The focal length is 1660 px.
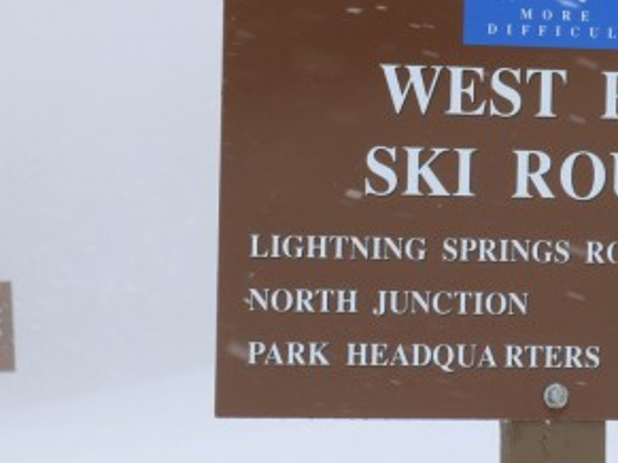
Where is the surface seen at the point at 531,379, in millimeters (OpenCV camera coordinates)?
(573, 380, 4246)

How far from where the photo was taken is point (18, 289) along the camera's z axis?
57.7 m

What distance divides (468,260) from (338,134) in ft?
1.52

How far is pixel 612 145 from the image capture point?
13.9 ft

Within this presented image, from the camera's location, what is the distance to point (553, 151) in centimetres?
425

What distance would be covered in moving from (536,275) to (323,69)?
76 centimetres

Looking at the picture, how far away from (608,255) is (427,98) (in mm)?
617

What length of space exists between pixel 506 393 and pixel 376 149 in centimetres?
71

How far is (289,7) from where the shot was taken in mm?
4263

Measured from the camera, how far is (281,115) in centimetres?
426

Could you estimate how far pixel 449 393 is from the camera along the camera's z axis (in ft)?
13.9

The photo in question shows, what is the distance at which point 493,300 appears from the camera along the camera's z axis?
4.25 metres

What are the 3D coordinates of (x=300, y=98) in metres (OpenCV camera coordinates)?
(-0.02, -0.34, 4.26)

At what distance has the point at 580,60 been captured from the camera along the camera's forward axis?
4229 millimetres

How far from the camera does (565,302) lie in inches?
167

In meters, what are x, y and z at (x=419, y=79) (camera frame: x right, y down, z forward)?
(0.28, -0.39, 4.24)

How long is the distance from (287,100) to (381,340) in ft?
2.16

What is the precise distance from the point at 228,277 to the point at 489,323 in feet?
2.23
